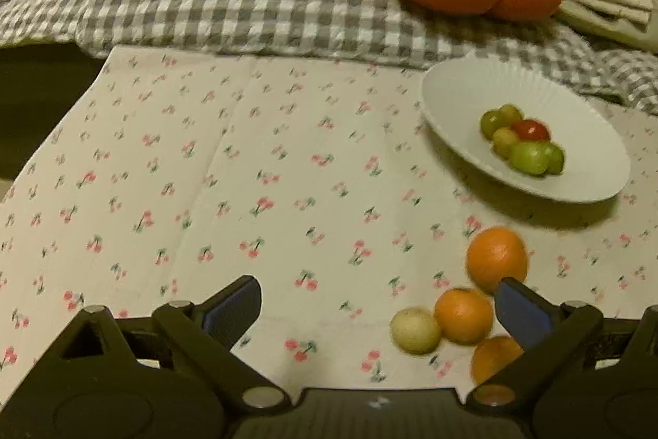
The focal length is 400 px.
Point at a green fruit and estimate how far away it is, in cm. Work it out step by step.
Location: (531, 156)
Opposite edges: (529, 174), (530, 141)
Size in pixels = √((530 − 529)² + (174 − 141)²) = 33 px
Physical size ≈ 2.7 cm
Distance from the camera = focal length × physical size / size in pixels = 400 × 2.7 / 33 = 32.7 cm
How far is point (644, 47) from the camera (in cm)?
55.9
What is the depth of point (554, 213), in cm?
30.9
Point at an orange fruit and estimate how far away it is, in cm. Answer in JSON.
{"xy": [496, 254], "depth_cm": 23.2}
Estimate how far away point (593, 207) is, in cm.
32.1
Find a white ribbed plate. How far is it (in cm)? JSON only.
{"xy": [463, 87], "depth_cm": 38.0}
